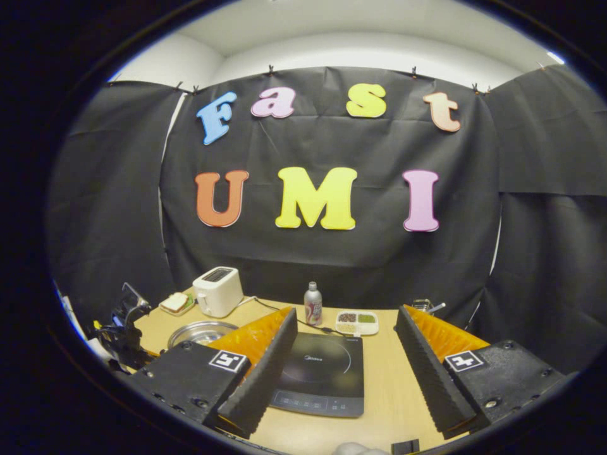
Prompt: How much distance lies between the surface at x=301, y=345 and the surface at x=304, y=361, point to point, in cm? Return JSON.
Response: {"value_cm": 7.7}

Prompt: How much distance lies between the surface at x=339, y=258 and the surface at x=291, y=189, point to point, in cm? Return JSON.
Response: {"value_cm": 41.8}

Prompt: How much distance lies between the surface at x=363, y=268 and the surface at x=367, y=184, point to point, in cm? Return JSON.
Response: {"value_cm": 42.4}

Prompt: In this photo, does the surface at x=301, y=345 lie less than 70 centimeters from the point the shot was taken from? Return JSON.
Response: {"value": true}

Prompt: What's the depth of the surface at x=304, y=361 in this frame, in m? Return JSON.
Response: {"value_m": 0.440}

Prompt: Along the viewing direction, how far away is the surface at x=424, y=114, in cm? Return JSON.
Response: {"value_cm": 73.5}

